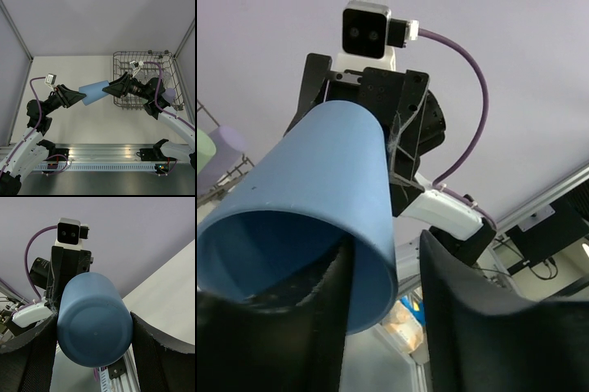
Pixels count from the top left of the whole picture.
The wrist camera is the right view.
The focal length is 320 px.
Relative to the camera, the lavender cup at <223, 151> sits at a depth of 56.5 centimetres.
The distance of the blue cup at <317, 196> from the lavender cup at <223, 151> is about 53.6 centimetres.
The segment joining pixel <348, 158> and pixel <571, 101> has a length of 82.3 centimetres.
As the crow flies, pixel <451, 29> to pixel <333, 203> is 74.3 centimetres.
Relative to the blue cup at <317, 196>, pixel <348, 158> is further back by 3.3 centimetres.
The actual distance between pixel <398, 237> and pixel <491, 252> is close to 34.3 centimetres.
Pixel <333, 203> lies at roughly 11.4 centimetres from the camera.
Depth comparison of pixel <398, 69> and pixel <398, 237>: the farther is pixel <398, 237>.
